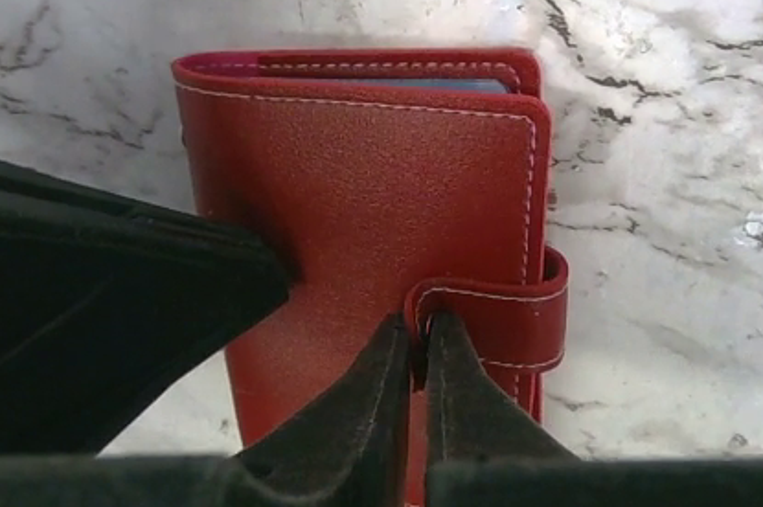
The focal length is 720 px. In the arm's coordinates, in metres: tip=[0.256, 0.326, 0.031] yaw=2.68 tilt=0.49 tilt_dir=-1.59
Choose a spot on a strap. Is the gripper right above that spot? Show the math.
Strap: at (495, 316)
Spot straight below the gripper: (448, 287)
Error right in the picture ≈ 0.015 m
Error up in the picture ≈ 0.006 m (measured in the arm's xy plane; from this camera angle, the point appears below the landing spot)
Picture right, in the arm's axes = (cos(yaw), sin(yaw)) = (cos(2.68), sin(2.68)) = (-0.895, 0.445)
Picture up, in the arm's axes = (-sin(yaw), cos(yaw)) = (-0.445, -0.895)
Move = error right × picture right + error up × picture up = 0.015 × (-0.895, 0.445) + 0.006 × (-0.445, -0.895) = (-0.016, 0.001) m
Target = tip + move = (0.256, 0.326) + (-0.016, 0.001) = (0.240, 0.327) m
Distance to move = √((-0.016)² + 0.001²) = 0.016 m
Lined up (within 0.02 m)? 0.016 < 0.02, so yes
